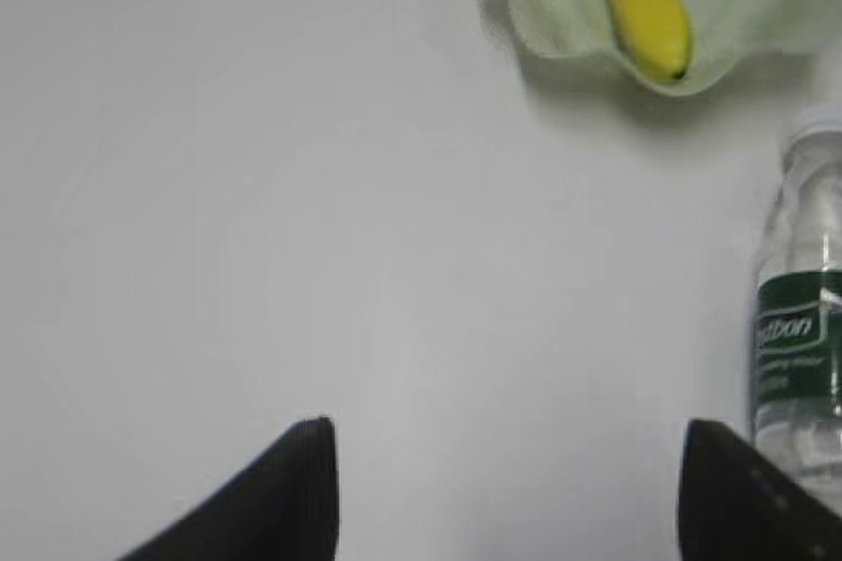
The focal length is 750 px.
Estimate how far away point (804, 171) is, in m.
0.340
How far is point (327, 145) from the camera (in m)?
0.402
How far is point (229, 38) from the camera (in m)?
0.435
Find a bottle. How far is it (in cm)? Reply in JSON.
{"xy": [833, 395], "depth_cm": 28.4}
